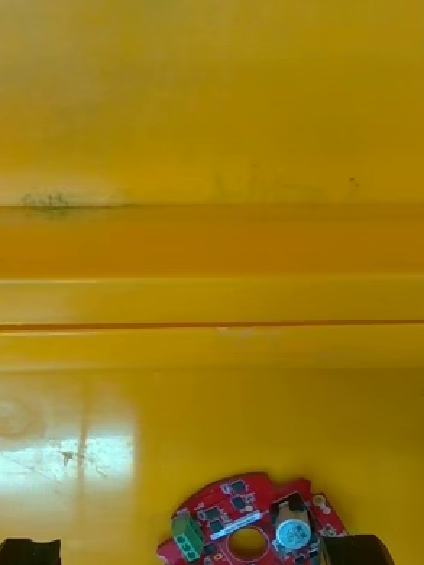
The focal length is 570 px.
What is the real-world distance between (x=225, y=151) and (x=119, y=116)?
0.04 metres

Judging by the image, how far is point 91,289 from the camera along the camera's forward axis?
0.17 m

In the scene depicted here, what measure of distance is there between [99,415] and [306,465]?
0.10 m

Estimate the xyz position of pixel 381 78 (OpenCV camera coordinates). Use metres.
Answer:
(0.062, -0.074, 0.209)

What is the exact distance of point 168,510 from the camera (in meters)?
0.28

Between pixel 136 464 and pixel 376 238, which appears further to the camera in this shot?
pixel 136 464

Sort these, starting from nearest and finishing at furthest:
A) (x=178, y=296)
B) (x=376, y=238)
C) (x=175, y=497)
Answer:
(x=178, y=296) < (x=376, y=238) < (x=175, y=497)

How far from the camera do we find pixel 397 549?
0.30 meters

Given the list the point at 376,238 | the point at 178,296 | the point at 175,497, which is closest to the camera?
the point at 178,296

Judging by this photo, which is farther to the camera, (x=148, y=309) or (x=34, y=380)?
(x=34, y=380)

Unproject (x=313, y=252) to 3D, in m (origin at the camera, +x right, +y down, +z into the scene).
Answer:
(0.032, -0.009, 0.183)

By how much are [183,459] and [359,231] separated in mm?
139

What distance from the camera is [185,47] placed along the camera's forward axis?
202mm

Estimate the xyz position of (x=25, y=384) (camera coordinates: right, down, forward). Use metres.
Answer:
(-0.083, 0.045, 0.250)

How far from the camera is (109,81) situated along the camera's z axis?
0.20 meters

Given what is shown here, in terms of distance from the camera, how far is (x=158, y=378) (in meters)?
0.25

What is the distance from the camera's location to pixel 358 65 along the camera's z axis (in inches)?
8.16

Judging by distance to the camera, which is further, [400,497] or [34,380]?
[400,497]

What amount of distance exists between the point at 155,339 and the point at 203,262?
0.090 ft

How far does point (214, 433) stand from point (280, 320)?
0.11 m

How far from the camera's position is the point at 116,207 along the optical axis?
22.2 cm

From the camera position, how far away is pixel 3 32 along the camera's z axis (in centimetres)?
19.6
